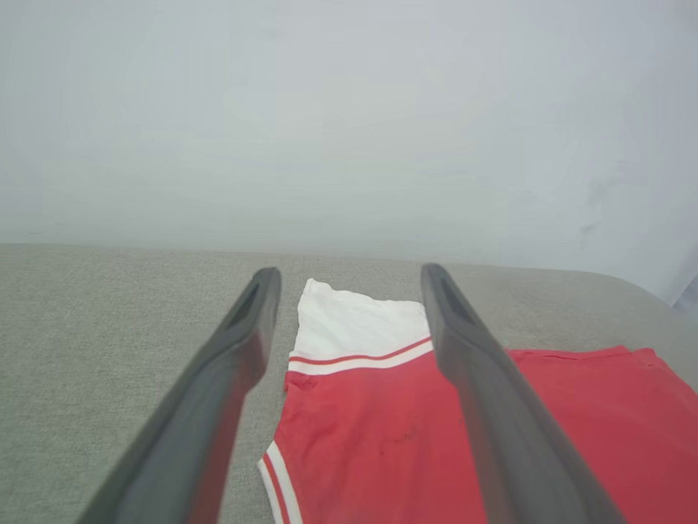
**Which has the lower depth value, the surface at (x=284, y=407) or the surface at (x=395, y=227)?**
surface at (x=284, y=407)

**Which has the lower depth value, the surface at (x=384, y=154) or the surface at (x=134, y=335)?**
surface at (x=134, y=335)

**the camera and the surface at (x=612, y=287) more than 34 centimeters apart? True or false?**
true

